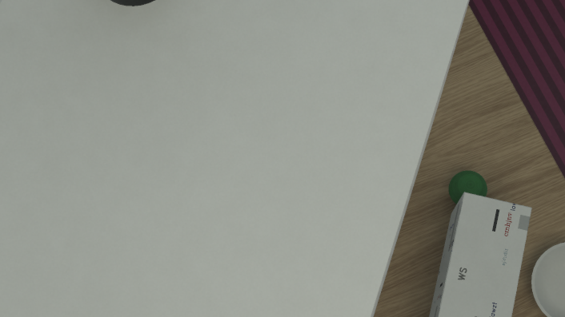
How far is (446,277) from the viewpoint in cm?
62.3

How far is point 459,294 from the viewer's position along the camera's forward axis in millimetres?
617

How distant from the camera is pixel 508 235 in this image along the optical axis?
2.058 ft

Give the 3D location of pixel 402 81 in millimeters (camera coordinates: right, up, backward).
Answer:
(60, 39, -347)

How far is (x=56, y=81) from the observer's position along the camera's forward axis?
1.207ft

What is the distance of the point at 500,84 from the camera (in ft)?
2.534

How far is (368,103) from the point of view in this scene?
0.346 m

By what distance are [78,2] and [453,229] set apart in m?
0.425

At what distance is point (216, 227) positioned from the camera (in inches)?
13.22

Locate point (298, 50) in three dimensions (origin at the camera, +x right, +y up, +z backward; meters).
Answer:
(0.008, 0.056, -0.358)

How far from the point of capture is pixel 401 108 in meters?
0.343

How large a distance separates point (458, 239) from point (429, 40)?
1.058 ft

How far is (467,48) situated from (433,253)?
241 mm

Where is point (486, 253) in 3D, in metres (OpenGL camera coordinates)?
(0.186, -0.087, -0.625)

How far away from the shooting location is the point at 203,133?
35.0 cm
